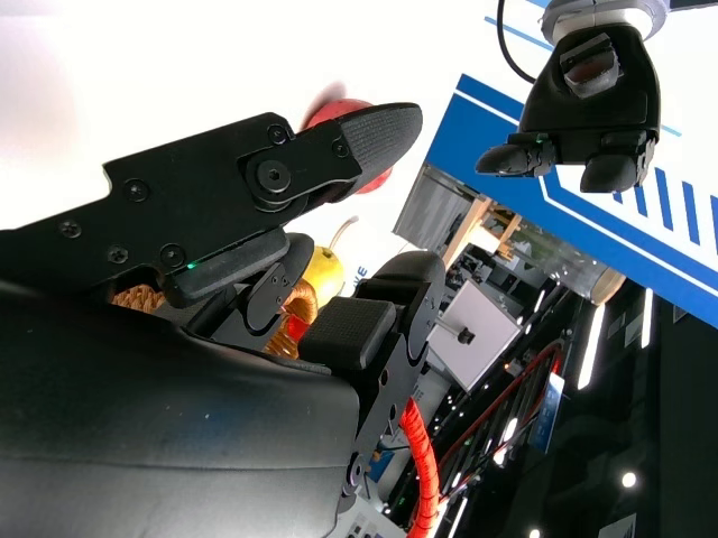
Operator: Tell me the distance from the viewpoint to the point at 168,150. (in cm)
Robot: 7.5
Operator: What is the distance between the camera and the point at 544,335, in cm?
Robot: 525.7
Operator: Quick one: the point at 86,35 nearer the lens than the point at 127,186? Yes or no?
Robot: no
